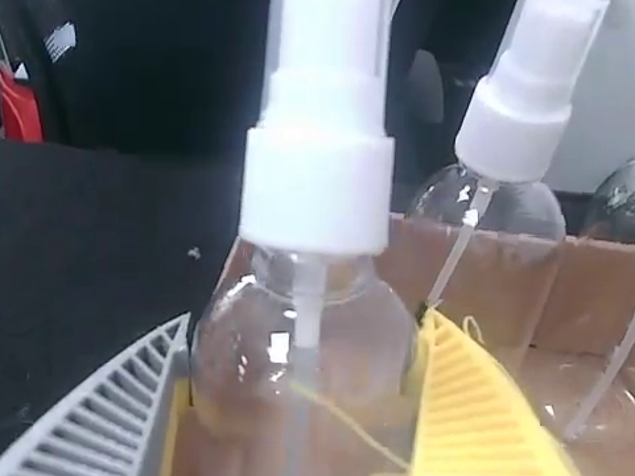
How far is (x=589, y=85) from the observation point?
5.300 ft

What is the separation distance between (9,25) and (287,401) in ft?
2.341

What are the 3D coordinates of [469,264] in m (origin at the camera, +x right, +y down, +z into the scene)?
(0.042, 0.007, 0.170)

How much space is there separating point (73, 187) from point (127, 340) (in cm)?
13.0

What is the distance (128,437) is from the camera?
9.0 cm

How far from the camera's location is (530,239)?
162 mm

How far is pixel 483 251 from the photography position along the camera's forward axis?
0.541ft

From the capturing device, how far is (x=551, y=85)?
13.6 centimetres

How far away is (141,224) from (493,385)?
9.65 inches

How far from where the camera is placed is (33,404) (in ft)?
0.702

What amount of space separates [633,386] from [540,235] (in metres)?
0.105

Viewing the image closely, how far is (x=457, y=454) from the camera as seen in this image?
92mm

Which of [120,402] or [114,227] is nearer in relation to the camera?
[120,402]

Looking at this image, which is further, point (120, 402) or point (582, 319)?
point (582, 319)

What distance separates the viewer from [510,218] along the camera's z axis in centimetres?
15.8

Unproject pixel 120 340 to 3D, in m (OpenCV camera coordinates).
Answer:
(-0.081, 0.043, 0.245)

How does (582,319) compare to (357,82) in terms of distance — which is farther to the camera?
(582,319)

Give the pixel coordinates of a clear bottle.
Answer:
[306, 356]
